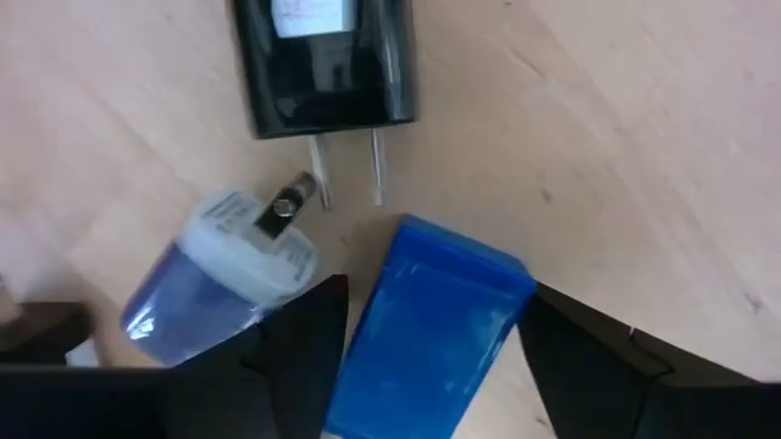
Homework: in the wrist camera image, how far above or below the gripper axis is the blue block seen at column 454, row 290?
A correction of 0.8 cm up.
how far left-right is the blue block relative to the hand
That's 0.4 cm right.
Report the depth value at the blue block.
The depth is 9.3 cm.
